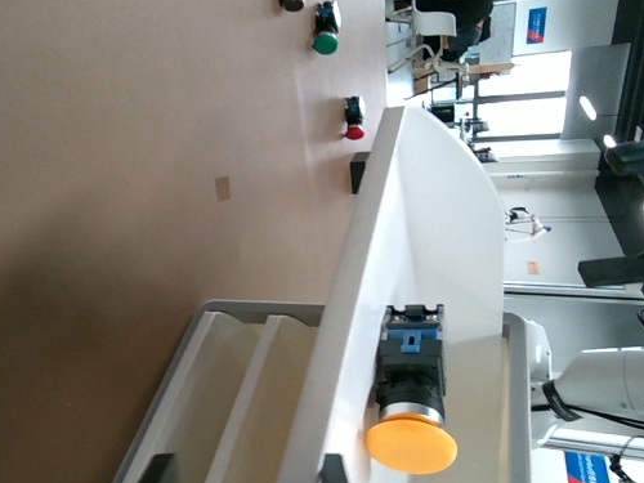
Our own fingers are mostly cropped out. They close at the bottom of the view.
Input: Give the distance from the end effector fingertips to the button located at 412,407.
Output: The fingertips are 3.9 inches from the button located at 412,407.
